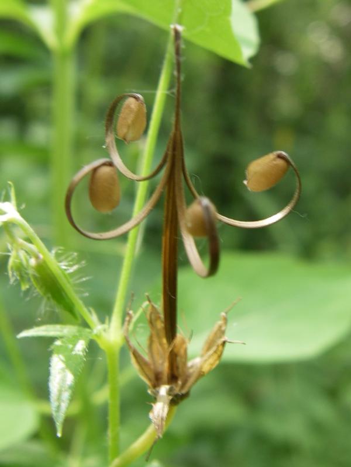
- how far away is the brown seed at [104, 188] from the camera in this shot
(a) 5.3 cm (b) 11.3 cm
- (a)
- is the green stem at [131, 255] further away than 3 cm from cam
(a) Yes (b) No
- (a)
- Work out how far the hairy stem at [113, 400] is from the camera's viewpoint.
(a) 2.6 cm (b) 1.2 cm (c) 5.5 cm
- (c)
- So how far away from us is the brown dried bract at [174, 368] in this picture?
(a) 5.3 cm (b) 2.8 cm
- (a)
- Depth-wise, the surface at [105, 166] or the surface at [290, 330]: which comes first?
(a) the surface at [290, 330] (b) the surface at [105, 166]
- (b)
